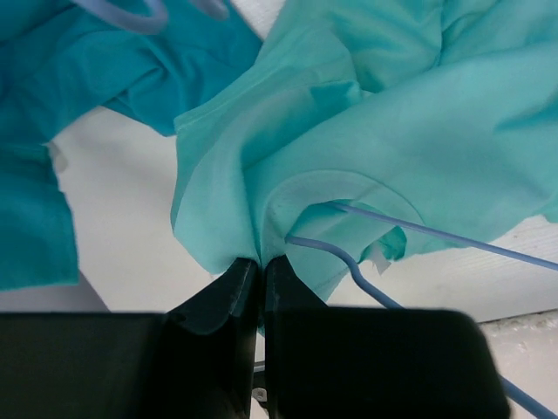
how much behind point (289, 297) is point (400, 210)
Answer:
146 mm
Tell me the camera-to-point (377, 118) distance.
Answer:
216 mm
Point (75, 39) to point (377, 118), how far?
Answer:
281 mm
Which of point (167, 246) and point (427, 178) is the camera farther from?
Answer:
point (167, 246)
